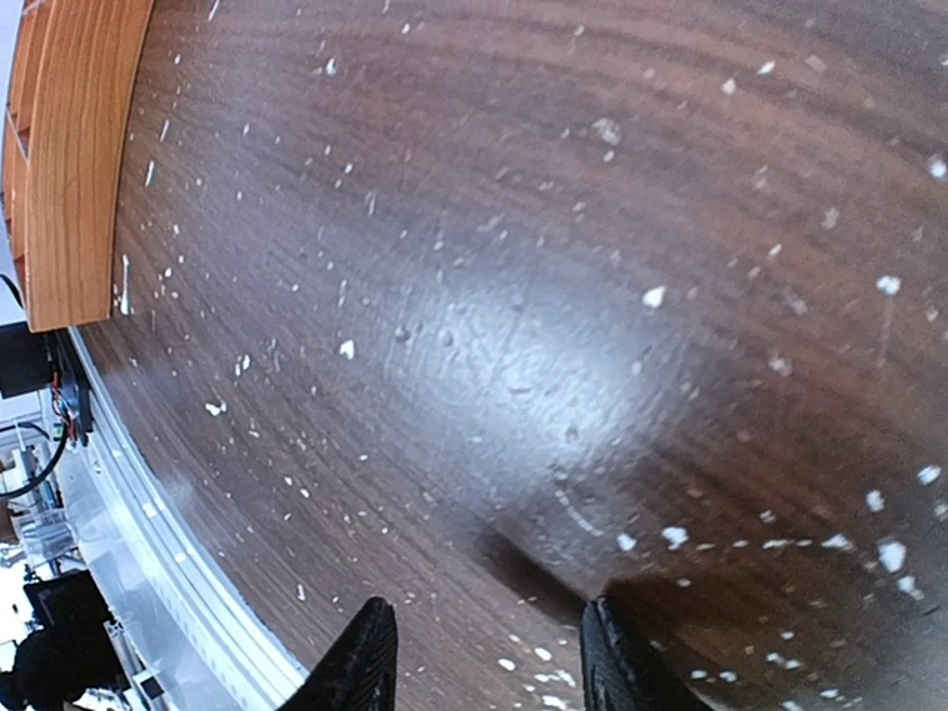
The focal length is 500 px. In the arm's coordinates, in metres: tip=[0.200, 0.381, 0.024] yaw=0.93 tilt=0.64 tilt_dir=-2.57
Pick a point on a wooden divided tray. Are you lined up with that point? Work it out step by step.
Wooden divided tray: pixel (61, 243)
Spot straight below the gripper: (522, 590)
Error right in the picture ≈ -0.234 m
Error up in the picture ≈ 0.093 m
Picture right, in the arm's axes = (cos(yaw), sin(yaw)) = (cos(0.93), sin(0.93)) = (0.598, 0.802)
Picture up, in the arm's axes = (-sin(yaw), cos(yaw)) = (-0.802, 0.598)
Move = error right × picture right + error up × picture up = -0.234 × (0.598, 0.802) + 0.093 × (-0.802, 0.598) = (-0.215, -0.132) m
Target = tip + move = (0.200, 0.381) + (-0.215, -0.132) = (-0.015, 0.249) m
Distance to move = √((-0.215)² + (-0.132)²) = 0.252 m
Lined up (within 0.02 m)? 0.252 ≥ 0.02, so no
